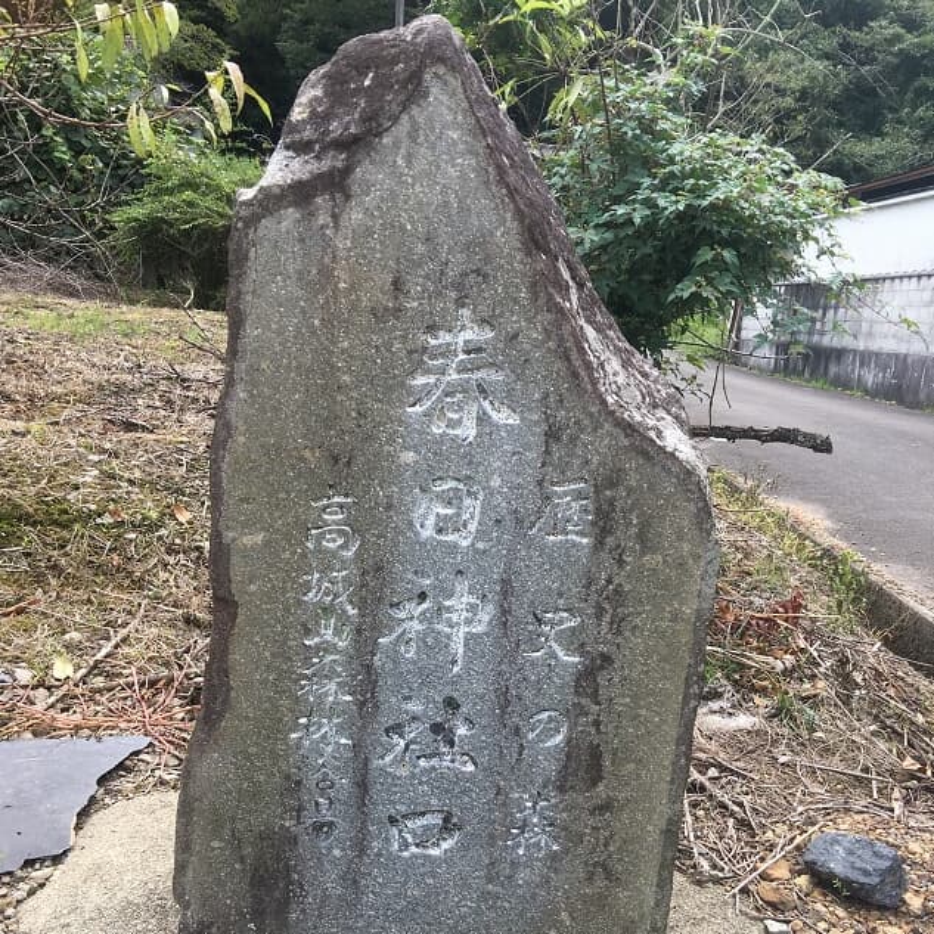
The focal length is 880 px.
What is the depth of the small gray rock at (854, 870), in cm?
240.6
